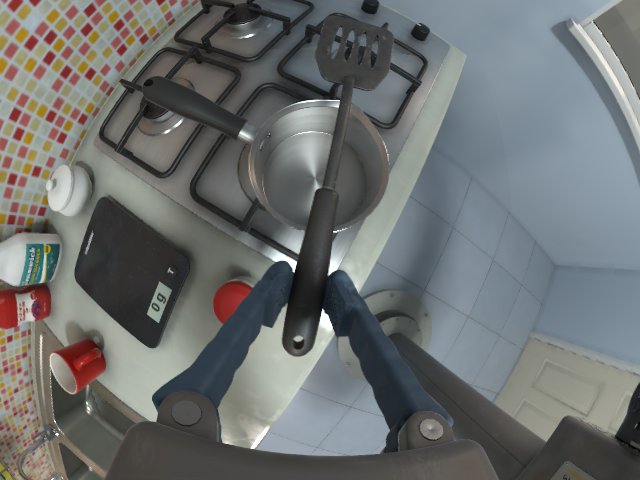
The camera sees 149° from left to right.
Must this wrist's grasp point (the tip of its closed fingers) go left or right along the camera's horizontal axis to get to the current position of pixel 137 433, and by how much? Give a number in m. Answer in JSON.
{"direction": "left", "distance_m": 0.033}

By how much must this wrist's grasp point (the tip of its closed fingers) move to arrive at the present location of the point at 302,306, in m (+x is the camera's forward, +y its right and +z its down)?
(-0.011, -0.003, 0.012)

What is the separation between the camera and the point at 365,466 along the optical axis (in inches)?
1.53

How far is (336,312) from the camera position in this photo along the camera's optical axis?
5.72 inches

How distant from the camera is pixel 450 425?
6.3 cm

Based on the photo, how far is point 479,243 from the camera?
4.261 feet

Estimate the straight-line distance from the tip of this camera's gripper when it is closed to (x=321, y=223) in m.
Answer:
0.05

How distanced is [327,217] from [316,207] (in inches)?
0.40

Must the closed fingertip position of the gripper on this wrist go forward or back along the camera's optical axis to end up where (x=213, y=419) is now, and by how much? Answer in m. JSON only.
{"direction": "back", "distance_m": 0.122}

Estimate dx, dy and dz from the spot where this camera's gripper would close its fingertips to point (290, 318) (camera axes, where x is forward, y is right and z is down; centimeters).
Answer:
(-1.1, -1.2, 2.1)

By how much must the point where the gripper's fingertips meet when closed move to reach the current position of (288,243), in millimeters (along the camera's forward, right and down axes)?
(157, -34, -28)

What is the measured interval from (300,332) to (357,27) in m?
0.30

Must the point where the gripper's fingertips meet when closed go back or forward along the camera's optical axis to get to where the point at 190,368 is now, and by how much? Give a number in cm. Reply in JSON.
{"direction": "back", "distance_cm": 10.4}

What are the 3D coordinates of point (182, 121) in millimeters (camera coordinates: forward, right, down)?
(316, -219, -188)

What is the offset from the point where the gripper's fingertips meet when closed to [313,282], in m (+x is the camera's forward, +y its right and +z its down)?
(-0.010, 0.004, -0.004)

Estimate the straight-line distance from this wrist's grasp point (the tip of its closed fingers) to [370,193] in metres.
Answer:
0.14

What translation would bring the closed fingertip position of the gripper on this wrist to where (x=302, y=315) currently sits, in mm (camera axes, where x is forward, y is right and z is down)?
(-11, -3, 19)

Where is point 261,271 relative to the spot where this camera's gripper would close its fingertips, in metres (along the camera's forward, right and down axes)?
(0.159, -0.073, 0.011)

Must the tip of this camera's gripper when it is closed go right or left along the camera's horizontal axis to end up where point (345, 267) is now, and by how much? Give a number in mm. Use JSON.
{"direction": "right", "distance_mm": 45}
